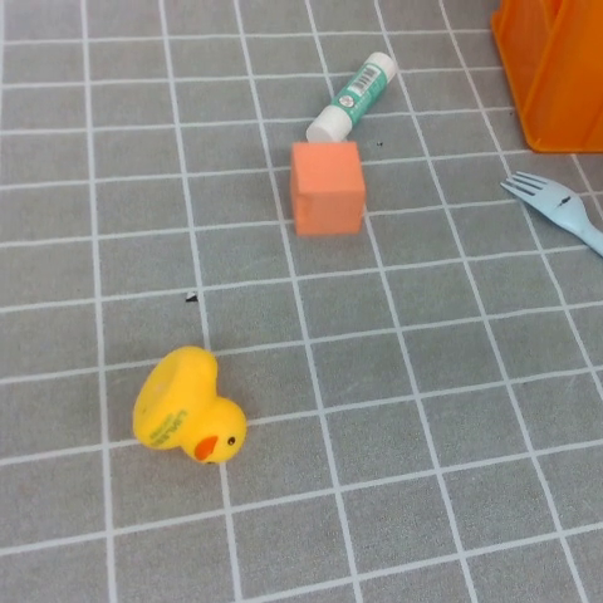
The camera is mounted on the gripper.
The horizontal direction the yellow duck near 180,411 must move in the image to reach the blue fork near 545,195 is right.
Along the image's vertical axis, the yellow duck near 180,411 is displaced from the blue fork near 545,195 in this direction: down.
